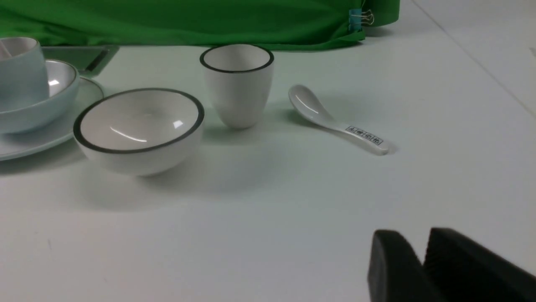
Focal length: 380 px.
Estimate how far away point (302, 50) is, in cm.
62.5
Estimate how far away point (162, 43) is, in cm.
62.6
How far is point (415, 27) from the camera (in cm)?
72.8
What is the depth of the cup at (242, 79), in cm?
42.1
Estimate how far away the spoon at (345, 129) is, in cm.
43.4
